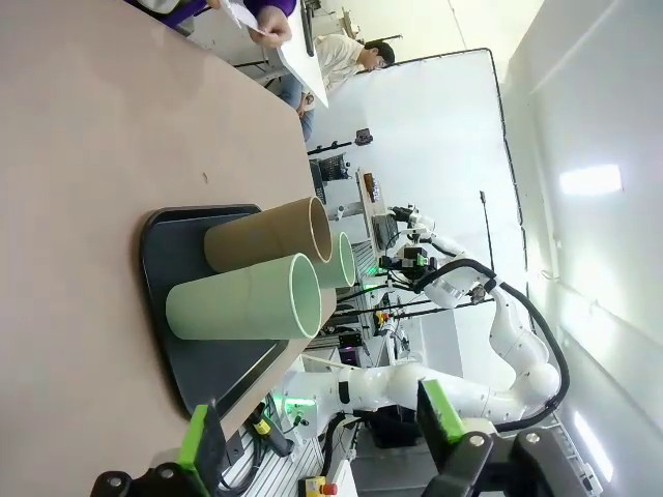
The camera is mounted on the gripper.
<question>In terms of width, is the mint cup at column 267, row 300 smaller than 3 cm?
[A] No
[B] Yes</question>
<answer>[A] No</answer>
<question>Which direction on screen, down or up, brings the tan cup at column 293, row 228 to the black tray at column 210, row 370?
[A] up
[B] down</question>
<answer>[B] down</answer>
